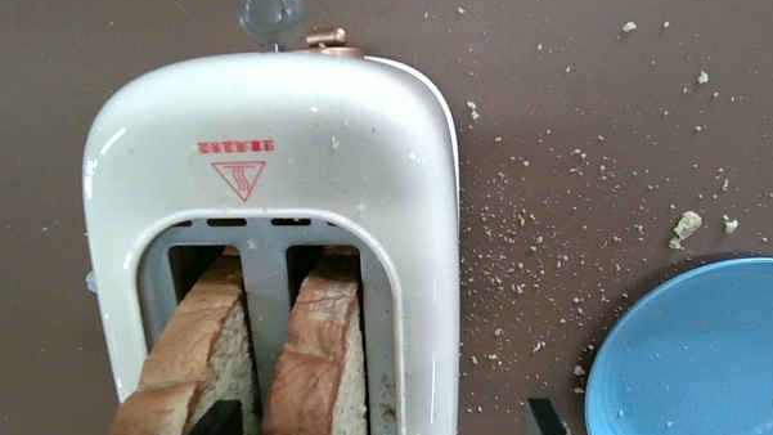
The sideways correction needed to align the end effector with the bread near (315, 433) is 17 millimetres left.
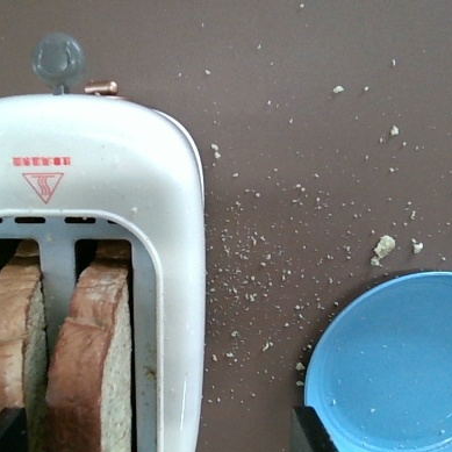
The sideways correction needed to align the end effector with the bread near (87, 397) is 21 millimetres left.
